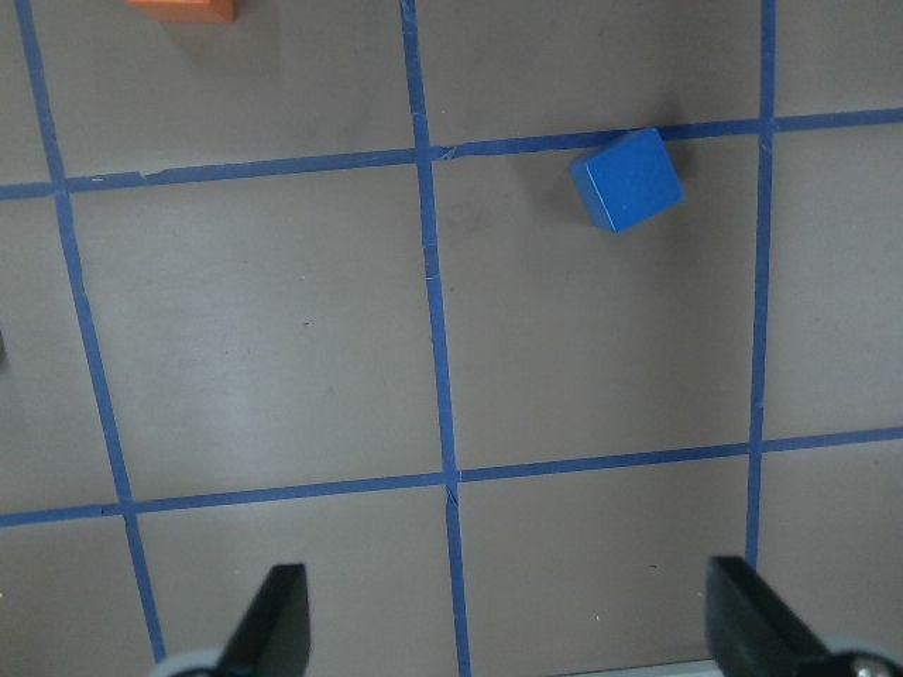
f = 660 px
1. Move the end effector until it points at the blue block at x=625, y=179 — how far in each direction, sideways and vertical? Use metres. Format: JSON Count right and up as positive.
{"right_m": 0.091, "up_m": 0.131}
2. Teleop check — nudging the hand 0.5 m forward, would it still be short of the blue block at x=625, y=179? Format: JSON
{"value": false}
